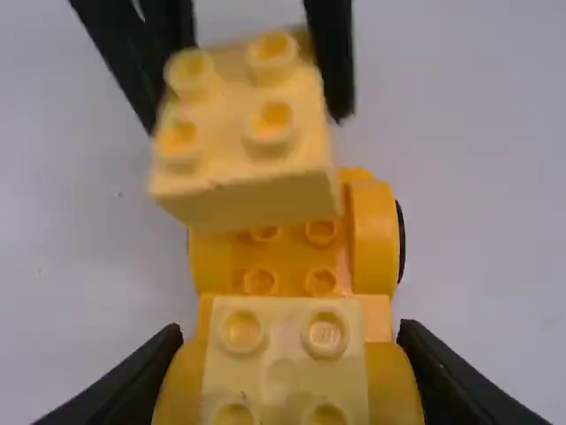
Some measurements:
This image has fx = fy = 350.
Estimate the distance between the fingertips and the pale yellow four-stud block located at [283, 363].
That's about 1.0 inches.
